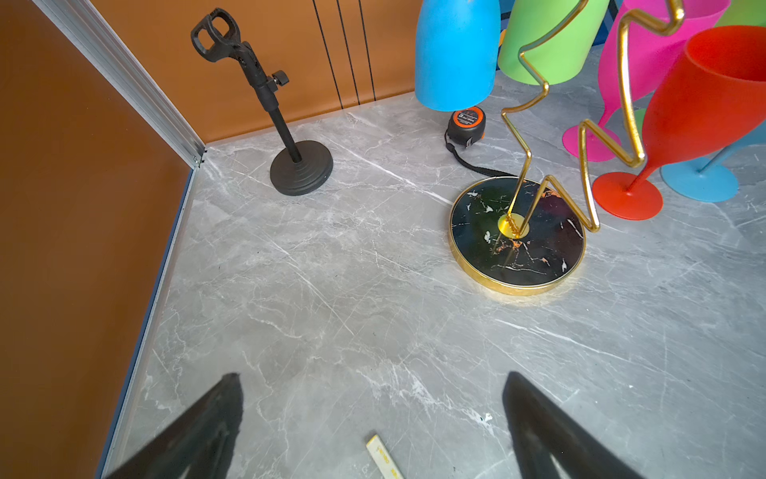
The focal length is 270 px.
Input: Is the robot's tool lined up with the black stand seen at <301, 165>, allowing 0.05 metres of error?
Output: Nope.
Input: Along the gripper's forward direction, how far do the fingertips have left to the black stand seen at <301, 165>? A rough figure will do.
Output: 15 inches.
